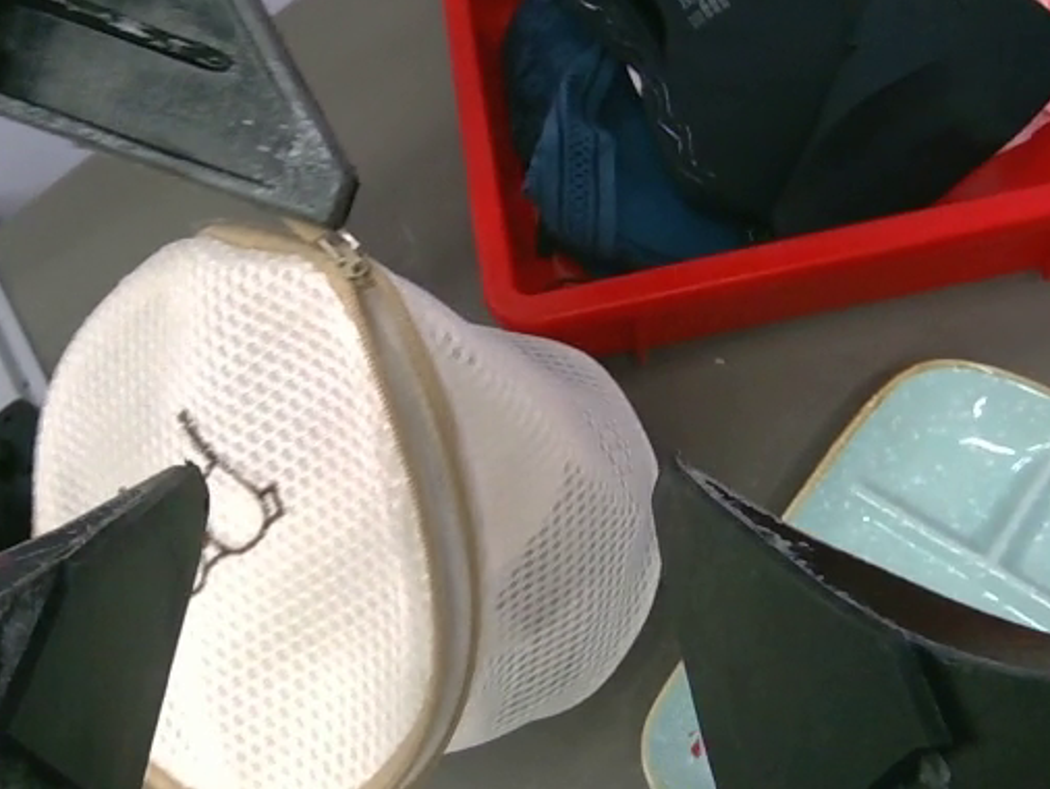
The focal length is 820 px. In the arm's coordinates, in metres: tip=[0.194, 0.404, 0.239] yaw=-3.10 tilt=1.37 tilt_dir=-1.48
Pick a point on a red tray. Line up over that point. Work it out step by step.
Red tray: pixel (1038, 208)
Where the gripper would land: (501, 573)
Offset right in the picture ≈ 0.188 m
Offset up in the picture ≈ 0.135 m
Picture right, in the arm's axes = (cos(yaw), sin(yaw)) = (cos(-3.10), sin(-3.10)) = (-0.999, -0.042)
Picture up, in the arm's axes = (-sin(yaw), cos(yaw)) = (0.042, -0.999)
Move = offset right · picture right + offset up · picture up = 0.188 · (-0.999, -0.042) + 0.135 · (0.042, -0.999) = (-0.182, -0.143) m
New position = tip + move = (0.194, 0.404) + (-0.182, -0.143) = (0.012, 0.261) m
Distance to move = √((-0.182)² + (-0.143)²) = 0.231 m
Lined up already (within 0.02 m)? 0.231 ≥ 0.02, so no
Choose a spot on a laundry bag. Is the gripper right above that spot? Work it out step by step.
Laundry bag: pixel (430, 574)
Where the gripper would land: (501, 573)
Offset right in the picture ≈ -0.012 m
Offset up in the picture ≈ -0.004 m
Picture right, in the arm's axes = (cos(yaw), sin(yaw)) = (cos(-3.10), sin(-3.10)) = (-0.999, -0.042)
Picture up, in the arm's axes = (-sin(yaw), cos(yaw)) = (0.042, -0.999)
Move = offset right · picture right + offset up · picture up = -0.012 · (-0.999, -0.042) + (-0.004) · (0.042, -0.999) = (0.012, 0.005) m
New position = tip + move = (0.194, 0.404) + (0.012, 0.005) = (0.206, 0.409) m
Distance to move = √(0.012² + 0.005²) = 0.013 m
Lined up (within 0.02 m)? 0.013 < 0.02, so yes
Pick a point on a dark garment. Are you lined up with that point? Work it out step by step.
Dark garment: pixel (831, 52)
Where the gripper would land: (501, 573)
Offset right in the picture ≈ 0.125 m
Offset up in the picture ≈ 0.195 m
Picture right, in the arm's axes = (cos(yaw), sin(yaw)) = (cos(-3.10), sin(-3.10)) = (-0.999, -0.042)
Picture up, in the arm's axes = (-sin(yaw), cos(yaw)) = (0.042, -0.999)
Move = offset right · picture right + offset up · picture up = 0.125 · (-0.999, -0.042) + 0.195 · (0.042, -0.999) = (-0.117, -0.200) m
New position = tip + move = (0.194, 0.404) + (-0.117, -0.200) = (0.077, 0.204) m
Distance to move = √((-0.117)² + (-0.200)²) = 0.232 m
Lined up (within 0.02 m)? 0.232 ≥ 0.02, so no
